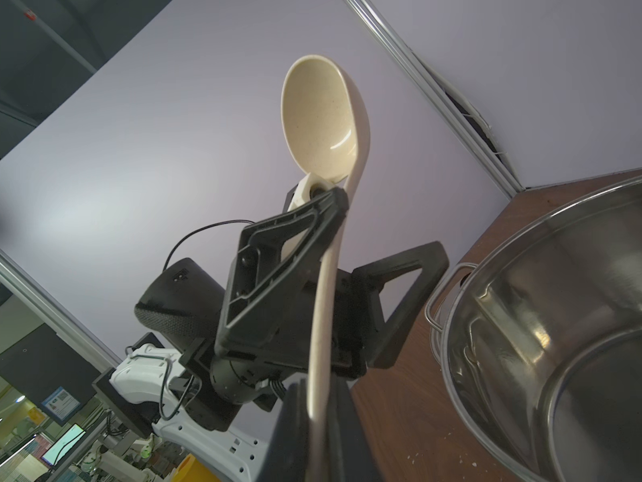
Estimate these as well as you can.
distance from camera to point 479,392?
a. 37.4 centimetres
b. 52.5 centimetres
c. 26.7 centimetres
c.
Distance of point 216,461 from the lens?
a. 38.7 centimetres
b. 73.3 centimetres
a.
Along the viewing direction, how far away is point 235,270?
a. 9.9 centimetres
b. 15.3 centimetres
b.
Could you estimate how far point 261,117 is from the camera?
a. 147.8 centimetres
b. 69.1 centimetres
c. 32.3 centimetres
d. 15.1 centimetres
b.
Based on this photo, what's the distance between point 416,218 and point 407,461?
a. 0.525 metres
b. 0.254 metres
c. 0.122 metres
a.
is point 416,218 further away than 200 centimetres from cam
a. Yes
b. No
b.
